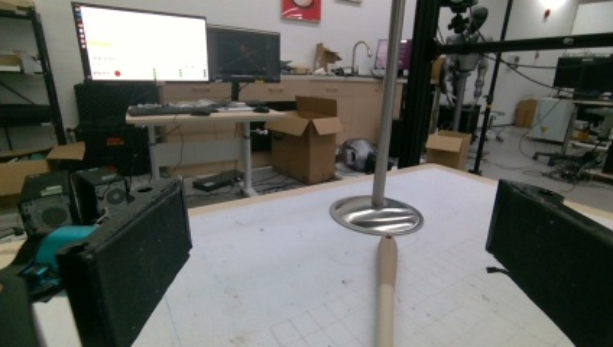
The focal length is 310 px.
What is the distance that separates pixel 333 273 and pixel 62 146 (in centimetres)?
263.5

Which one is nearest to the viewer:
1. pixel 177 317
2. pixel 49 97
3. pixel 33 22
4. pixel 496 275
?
pixel 177 317

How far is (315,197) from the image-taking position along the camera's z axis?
0.58m

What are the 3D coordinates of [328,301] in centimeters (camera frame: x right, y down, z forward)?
(2.2, 12.8, 31.3)

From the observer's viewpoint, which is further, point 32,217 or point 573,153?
point 573,153

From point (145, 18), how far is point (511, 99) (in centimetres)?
532.6

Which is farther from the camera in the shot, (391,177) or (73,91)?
(73,91)

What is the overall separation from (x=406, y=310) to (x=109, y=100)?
2862 mm

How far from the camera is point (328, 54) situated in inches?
129.11

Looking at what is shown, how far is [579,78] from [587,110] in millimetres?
1077

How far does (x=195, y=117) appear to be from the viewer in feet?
5.00

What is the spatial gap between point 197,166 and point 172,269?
263.5cm

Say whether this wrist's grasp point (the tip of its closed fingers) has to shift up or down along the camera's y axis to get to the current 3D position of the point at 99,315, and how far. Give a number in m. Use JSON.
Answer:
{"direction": "down", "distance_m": 0.018}

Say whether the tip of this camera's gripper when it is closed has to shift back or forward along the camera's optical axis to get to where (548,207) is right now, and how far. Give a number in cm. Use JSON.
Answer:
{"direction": "back", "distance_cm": 3.9}

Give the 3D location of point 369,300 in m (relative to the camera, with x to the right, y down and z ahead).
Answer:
(0.063, 0.128, 0.316)

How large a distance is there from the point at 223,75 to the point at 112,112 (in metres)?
1.30

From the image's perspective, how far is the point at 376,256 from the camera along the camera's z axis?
394 millimetres

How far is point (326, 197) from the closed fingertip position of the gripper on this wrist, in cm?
47.1

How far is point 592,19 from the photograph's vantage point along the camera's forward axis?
4275mm

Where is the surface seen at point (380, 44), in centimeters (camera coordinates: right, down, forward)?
(83.5, -145.4, 352.1)

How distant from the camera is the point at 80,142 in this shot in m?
2.39

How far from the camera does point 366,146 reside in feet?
9.01

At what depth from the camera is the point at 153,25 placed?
5.228ft

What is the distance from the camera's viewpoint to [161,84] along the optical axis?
168.7 centimetres

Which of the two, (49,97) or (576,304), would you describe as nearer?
(576,304)

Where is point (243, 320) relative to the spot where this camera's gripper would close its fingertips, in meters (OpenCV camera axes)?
(-0.067, 0.126, 0.171)

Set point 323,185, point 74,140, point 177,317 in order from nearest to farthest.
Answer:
point 177,317
point 323,185
point 74,140
